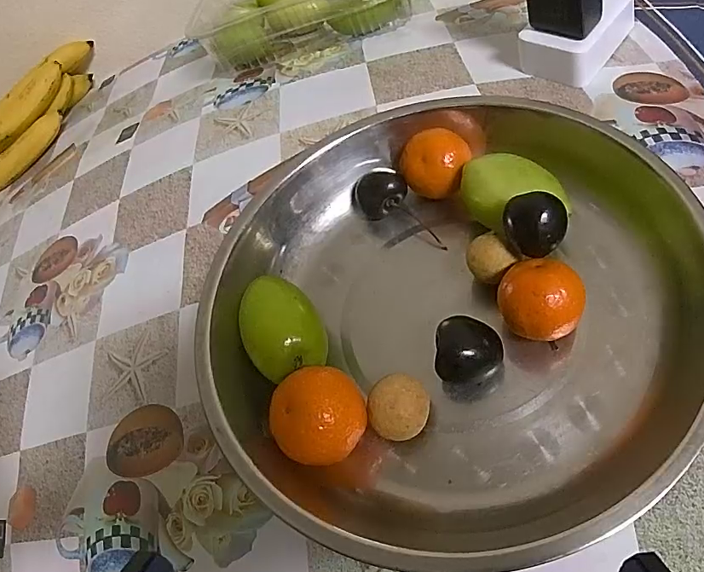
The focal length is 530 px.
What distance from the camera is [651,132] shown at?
267 mm

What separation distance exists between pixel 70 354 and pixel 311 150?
0.651ft

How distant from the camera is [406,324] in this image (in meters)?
0.241

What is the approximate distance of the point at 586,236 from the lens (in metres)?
0.238

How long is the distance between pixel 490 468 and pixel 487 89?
0.243 meters

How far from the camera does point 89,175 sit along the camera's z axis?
0.415 m

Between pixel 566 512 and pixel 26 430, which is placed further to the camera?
pixel 26 430

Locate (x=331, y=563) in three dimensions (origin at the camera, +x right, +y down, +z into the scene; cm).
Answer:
(-1.0, 11.1, 19.0)

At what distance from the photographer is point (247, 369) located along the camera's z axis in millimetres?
234

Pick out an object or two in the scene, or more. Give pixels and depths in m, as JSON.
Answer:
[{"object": "steel bowl", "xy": [677, 436], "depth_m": 0.153}, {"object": "white block", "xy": [562, 59], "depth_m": 0.294}]

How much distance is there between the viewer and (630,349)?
201 mm

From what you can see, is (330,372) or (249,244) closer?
(330,372)

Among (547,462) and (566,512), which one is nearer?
(566,512)

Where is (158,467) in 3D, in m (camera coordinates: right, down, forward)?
(-0.099, 0.087, 0.239)

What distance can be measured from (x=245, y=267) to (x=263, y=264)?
10 millimetres

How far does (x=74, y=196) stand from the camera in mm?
406

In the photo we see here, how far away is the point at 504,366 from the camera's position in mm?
215

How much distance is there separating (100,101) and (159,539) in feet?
1.572
